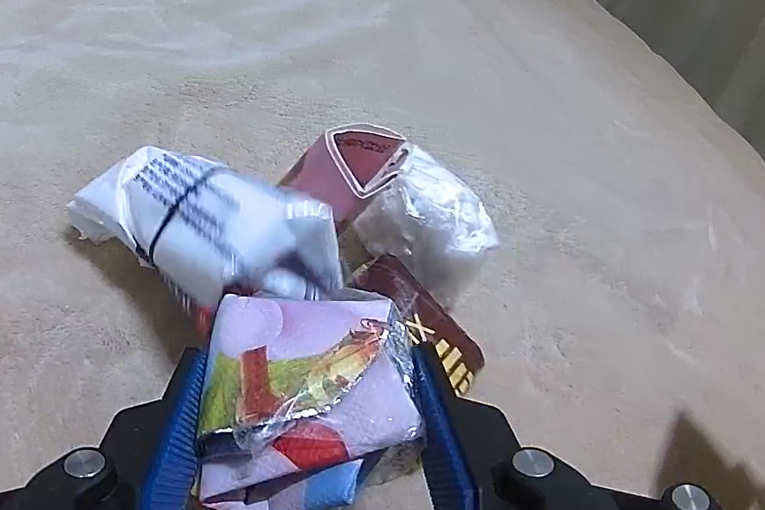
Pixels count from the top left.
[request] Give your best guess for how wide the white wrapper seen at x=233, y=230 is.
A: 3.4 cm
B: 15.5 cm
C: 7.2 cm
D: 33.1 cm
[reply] A: 3.4 cm
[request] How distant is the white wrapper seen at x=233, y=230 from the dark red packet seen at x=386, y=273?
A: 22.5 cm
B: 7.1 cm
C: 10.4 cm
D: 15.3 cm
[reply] B: 7.1 cm
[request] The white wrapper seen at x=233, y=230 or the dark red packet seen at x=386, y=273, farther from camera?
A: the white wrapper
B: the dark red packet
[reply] B: the dark red packet
